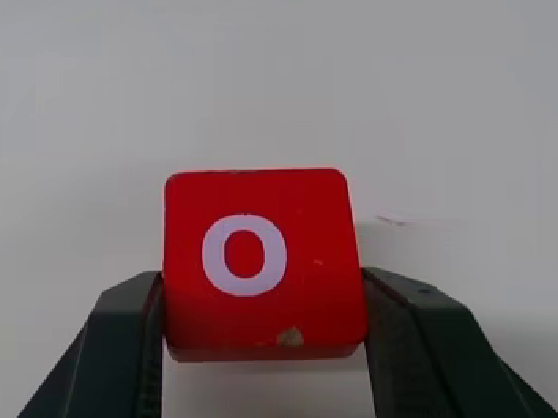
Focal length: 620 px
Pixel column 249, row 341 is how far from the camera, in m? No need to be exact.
0.09 m
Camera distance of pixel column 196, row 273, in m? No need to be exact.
0.09 m
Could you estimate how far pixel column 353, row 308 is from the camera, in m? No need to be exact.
0.09 m
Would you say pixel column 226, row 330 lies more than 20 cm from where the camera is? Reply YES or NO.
NO
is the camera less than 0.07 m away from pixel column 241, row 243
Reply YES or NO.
NO
